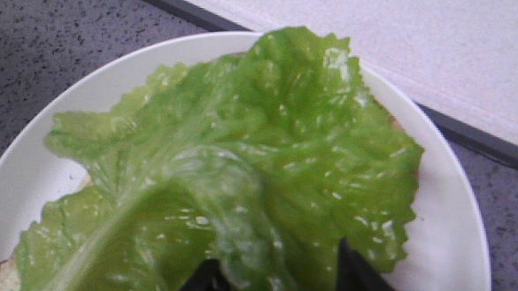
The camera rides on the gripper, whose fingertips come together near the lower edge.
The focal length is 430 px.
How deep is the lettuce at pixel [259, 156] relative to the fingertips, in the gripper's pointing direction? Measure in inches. 0.8 in
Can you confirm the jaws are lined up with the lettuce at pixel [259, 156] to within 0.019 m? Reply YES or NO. NO
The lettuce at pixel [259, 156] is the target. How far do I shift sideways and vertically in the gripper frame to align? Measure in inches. left by 0.3 in and up by 1.2 in
